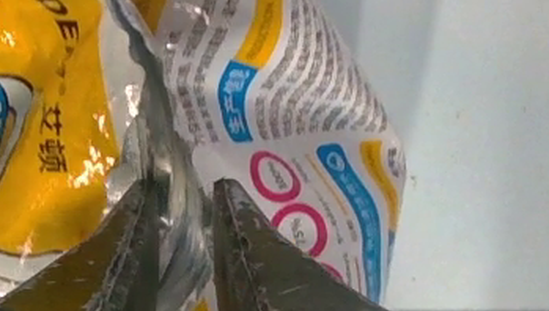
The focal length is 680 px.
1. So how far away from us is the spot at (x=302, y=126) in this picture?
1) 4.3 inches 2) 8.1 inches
2
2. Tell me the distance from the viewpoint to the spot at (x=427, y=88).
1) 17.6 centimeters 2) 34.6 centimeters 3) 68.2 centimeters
2
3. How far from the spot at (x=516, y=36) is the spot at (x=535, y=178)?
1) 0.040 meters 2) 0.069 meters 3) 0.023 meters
2
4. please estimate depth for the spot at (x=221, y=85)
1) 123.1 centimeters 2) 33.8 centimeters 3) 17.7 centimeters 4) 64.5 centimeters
3
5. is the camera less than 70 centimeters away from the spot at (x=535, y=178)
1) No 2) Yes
2
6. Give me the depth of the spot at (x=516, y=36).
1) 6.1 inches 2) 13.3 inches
2
